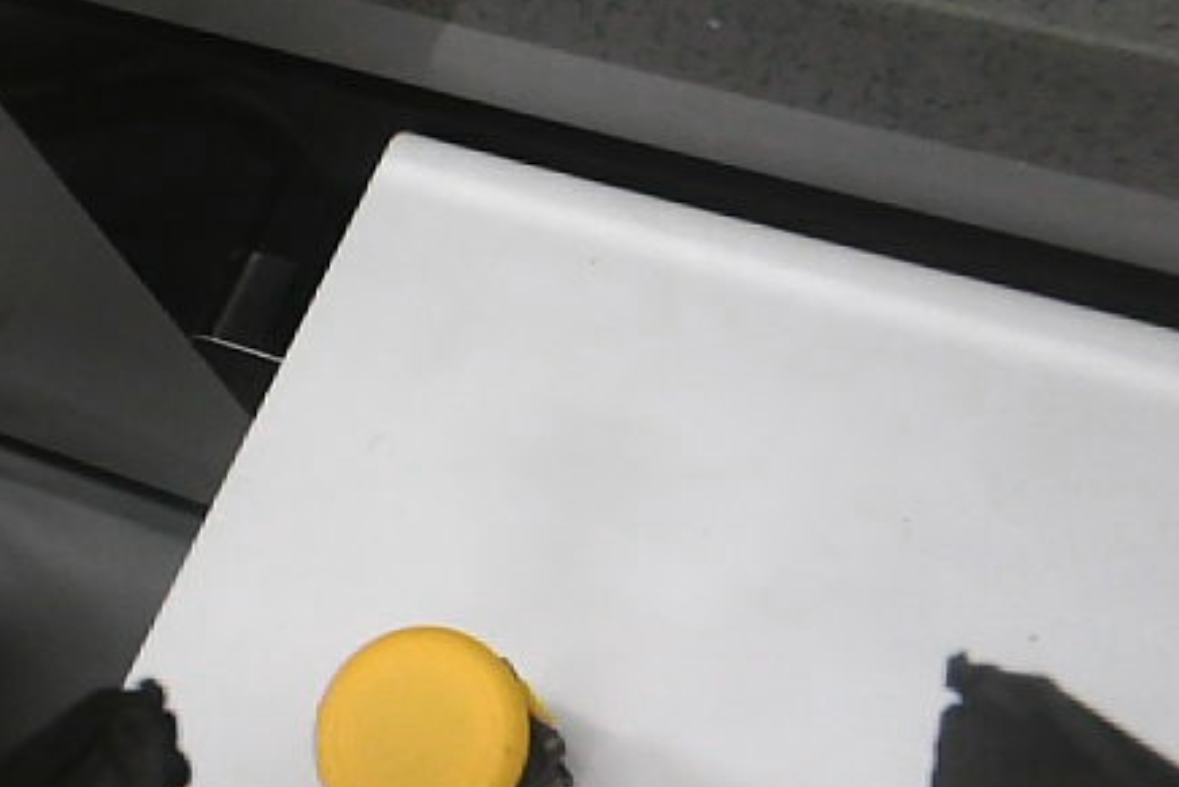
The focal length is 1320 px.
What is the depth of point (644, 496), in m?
0.323
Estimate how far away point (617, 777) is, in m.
0.299
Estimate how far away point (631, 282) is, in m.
0.346
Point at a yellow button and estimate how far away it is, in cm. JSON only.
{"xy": [423, 712], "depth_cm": 23.3}
